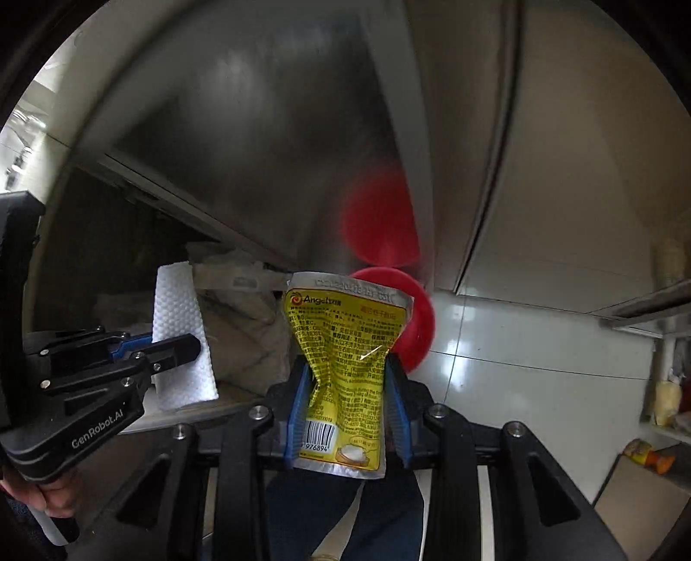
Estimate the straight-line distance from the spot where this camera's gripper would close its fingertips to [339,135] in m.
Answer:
0.14

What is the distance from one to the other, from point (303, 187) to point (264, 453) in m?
0.21

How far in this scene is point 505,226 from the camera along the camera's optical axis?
0.697ft

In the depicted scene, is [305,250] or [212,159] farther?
[305,250]

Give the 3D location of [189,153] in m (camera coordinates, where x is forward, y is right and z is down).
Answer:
(0.163, -0.129, -0.114)

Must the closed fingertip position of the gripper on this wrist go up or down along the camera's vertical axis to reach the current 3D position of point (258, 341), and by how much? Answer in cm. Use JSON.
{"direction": "down", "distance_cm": 7.7}

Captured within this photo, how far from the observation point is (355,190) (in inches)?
8.35

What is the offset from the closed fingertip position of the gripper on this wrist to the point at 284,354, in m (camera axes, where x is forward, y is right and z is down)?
(0.473, -0.151, 0.108)

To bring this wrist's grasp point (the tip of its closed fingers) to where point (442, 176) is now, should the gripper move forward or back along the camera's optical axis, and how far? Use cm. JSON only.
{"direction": "forward", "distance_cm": 3.7}

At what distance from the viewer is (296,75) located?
3.70 inches

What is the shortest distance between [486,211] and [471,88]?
0.432 ft

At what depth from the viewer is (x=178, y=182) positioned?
0.21 metres

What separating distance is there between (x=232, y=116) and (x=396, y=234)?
0.707 ft

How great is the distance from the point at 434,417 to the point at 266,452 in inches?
2.08

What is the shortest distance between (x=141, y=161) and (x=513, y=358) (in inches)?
31.59

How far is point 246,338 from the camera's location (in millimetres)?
568

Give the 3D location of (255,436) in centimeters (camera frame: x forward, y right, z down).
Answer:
(6.9, -2.8, 4.4)

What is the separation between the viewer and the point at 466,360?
24.13 inches

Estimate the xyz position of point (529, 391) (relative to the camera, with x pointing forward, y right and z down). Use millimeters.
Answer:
(542, 482, 260)

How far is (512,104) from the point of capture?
0.08 meters

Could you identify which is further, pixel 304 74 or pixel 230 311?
pixel 230 311

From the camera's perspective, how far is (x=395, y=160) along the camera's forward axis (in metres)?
0.16

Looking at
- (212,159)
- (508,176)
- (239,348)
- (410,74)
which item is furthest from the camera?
(239,348)

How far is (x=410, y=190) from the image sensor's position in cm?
19.4

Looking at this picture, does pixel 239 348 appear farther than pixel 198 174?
Yes

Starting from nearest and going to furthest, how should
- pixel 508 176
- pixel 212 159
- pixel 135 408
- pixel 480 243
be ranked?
pixel 135 408
pixel 508 176
pixel 212 159
pixel 480 243

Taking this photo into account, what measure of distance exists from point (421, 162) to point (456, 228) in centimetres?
11.1
